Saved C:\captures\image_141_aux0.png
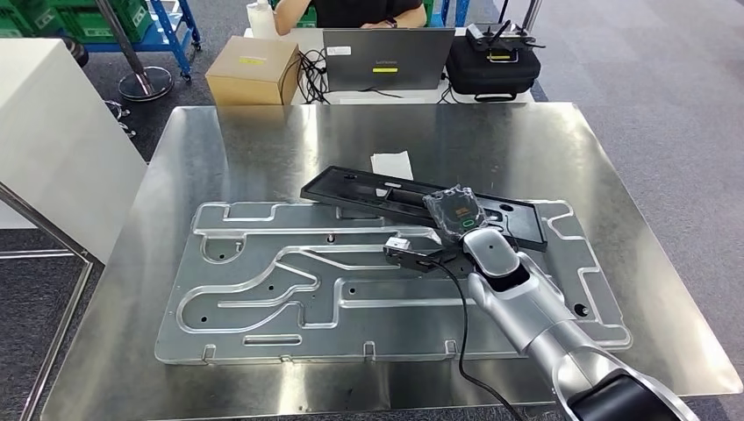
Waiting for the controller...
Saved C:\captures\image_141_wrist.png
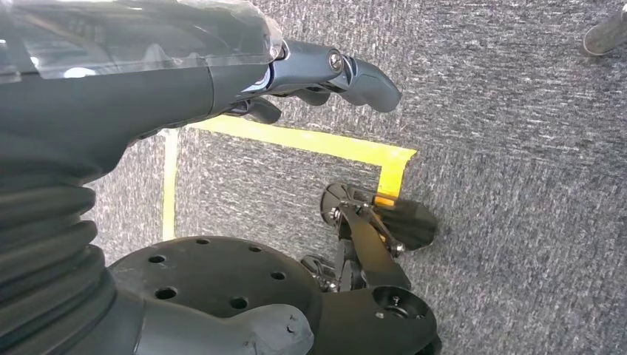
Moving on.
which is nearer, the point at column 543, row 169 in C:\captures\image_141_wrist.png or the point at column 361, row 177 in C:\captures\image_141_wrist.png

It's the point at column 543, row 169 in C:\captures\image_141_wrist.png.

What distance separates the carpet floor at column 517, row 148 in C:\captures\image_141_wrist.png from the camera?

About 43 centimeters from the camera.

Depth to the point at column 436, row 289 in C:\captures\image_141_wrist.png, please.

It's 50 centimeters away.

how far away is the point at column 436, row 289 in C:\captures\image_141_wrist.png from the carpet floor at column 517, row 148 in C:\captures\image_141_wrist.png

Straight line: 24 centimeters.

